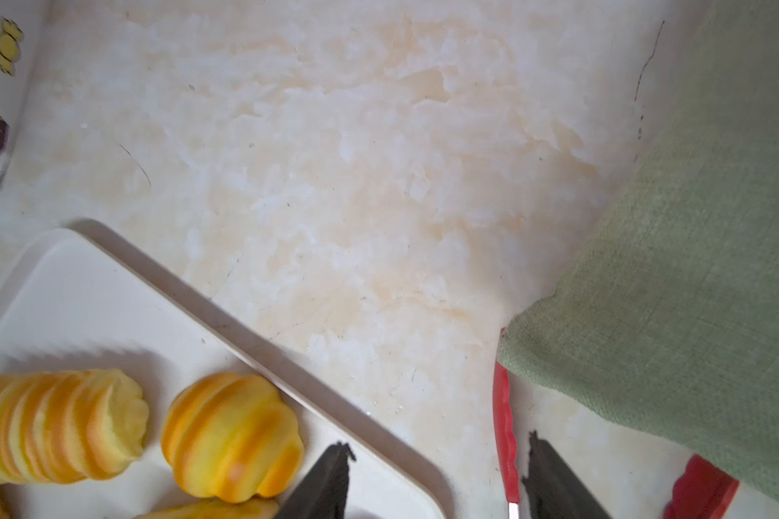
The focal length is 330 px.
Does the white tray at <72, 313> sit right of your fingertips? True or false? false
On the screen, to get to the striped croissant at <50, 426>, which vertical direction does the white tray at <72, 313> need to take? down
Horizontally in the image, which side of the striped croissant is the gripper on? right
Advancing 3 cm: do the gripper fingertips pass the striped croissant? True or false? false
